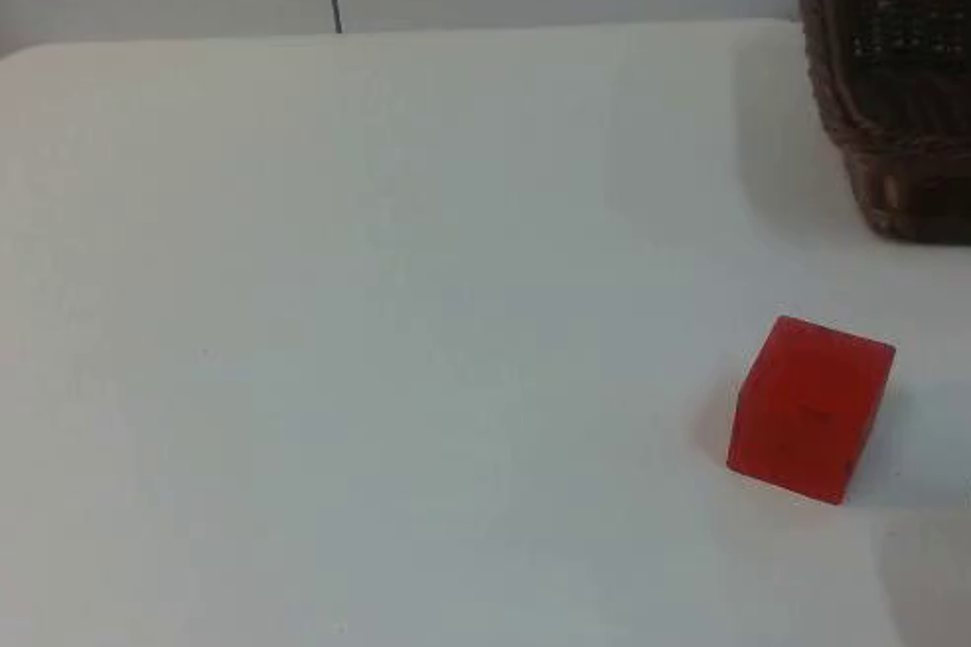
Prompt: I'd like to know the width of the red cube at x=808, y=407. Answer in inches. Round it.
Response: 2 in

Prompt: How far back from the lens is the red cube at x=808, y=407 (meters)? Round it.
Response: 0.47 m

